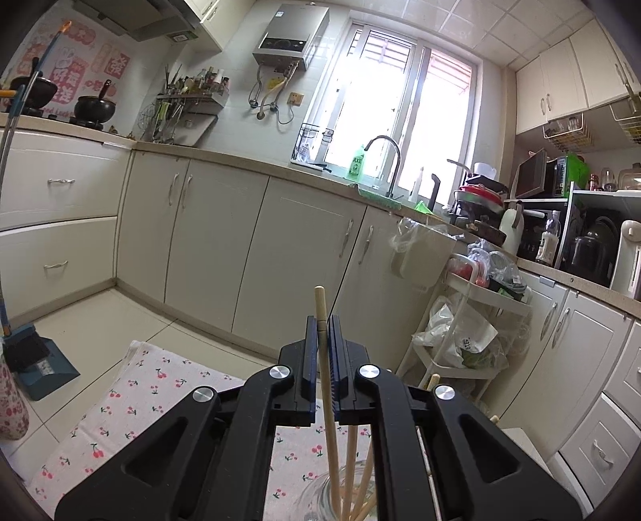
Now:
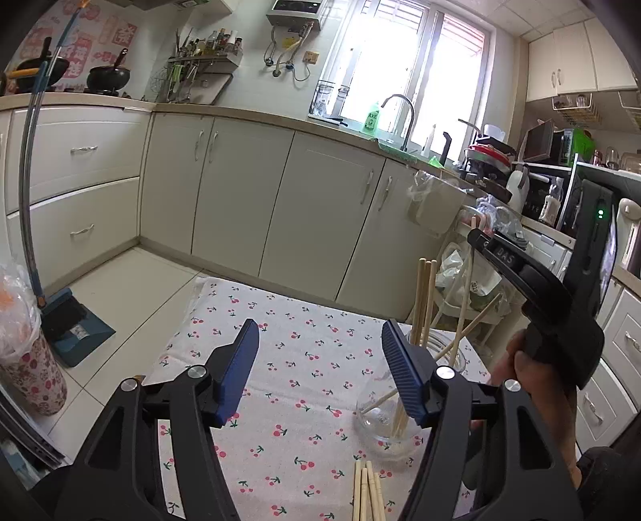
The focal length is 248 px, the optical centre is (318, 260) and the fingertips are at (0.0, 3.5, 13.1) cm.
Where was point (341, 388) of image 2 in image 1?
[269, 497]
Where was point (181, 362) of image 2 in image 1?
[88, 437]
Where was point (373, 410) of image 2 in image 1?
out of view
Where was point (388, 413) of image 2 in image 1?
out of view
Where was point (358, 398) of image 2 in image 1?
[291, 511]
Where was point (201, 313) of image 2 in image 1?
[120, 386]
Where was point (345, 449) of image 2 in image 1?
out of view
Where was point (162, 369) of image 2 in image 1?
[70, 440]
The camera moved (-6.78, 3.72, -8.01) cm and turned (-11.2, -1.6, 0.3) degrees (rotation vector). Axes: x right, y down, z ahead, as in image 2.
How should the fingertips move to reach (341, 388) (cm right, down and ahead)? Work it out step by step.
Match in image 1: (269, 497)
Lens distortion: too large to triangulate
Depth by eye: about 27.0 cm
Right of the camera: about 2.7 cm
Down from the camera: about 15.4 cm
Offset = (right, down, depth) - fingertips = (2.7, 15.4, 27.0) - (0.0, 3.5, 13.1) = (2.7, 11.9, 13.9) cm
Would closing now pinch that exact spot? no
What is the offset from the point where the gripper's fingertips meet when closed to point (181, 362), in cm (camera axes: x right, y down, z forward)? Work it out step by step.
Match in image 1: (88, 437)
Lens distortion: too large to triangulate
Depth by eye: about 22.3 cm
Right of the camera: about -15.0 cm
Down from the camera: about 11.0 cm
Offset = (right, down, depth) - fingertips = (-15.0, 11.0, 22.3) - (0.0, 3.5, 13.1) = (-15.0, 7.5, 9.2) cm
Would closing now pinch that exact spot? no
